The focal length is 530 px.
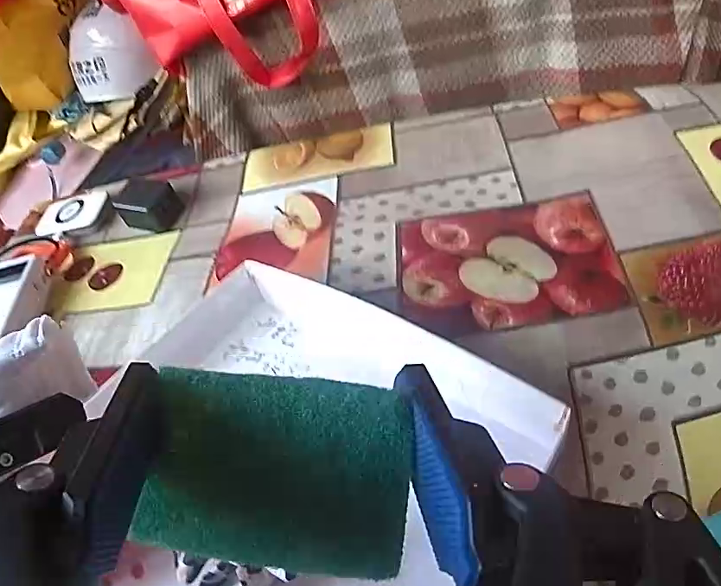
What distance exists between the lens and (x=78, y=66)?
68.6 cm

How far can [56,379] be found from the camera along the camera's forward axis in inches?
6.84

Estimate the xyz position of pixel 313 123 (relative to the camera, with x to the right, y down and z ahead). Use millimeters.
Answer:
(-57, -215, 655)

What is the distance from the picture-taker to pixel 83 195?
1.853ft

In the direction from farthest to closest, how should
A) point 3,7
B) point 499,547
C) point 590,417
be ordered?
point 3,7, point 590,417, point 499,547

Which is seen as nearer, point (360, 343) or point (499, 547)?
point (499, 547)

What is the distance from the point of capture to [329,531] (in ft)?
0.333

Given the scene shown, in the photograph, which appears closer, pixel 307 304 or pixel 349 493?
pixel 349 493

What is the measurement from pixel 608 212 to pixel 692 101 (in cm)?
18.7

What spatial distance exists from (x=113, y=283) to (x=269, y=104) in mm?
316

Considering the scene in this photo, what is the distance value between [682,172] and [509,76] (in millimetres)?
262

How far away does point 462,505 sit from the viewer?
0.254 ft

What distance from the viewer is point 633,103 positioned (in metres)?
0.448

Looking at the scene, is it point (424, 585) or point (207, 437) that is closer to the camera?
point (207, 437)

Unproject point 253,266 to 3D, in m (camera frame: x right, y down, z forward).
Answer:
(-0.075, -0.018, 0.373)

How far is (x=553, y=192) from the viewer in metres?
0.408

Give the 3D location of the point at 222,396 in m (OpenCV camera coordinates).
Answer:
(-0.029, 0.023, 0.112)

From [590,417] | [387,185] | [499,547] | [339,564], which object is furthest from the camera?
[387,185]

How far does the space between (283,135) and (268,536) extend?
636mm

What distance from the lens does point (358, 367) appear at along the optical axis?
338mm

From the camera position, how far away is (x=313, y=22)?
1.631ft

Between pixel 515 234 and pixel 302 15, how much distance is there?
31.0cm

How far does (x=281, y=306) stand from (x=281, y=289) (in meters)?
0.018
